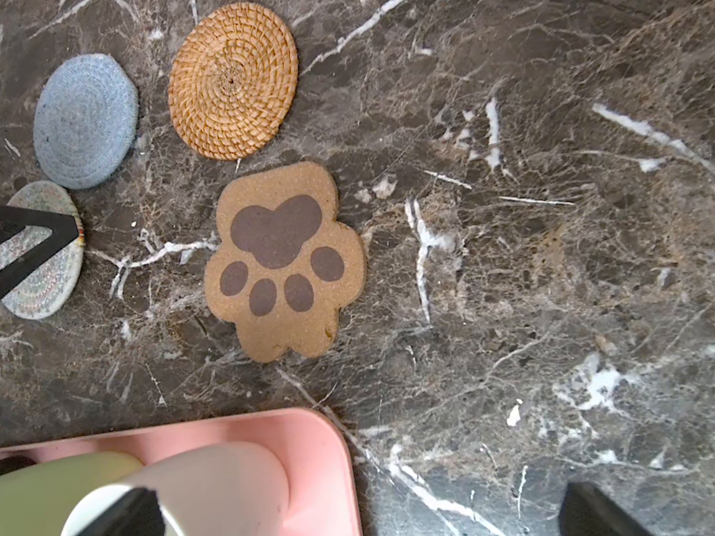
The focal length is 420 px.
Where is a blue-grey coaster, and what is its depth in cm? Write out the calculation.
Location: (86, 111)
Endpoints: (85, 54), (85, 187)
Size in pixels = 187 - 54 = 133 px
Real size ≈ 10.4 cm
Distance = focal length * real size / size in pixels = 420 * 10.4 / 133 = 32.8 cm
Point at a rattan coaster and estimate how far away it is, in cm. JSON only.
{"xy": [232, 88], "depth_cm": 29.9}
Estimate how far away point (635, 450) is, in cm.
21.7
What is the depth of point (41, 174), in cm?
36.1
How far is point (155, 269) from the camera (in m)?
0.316
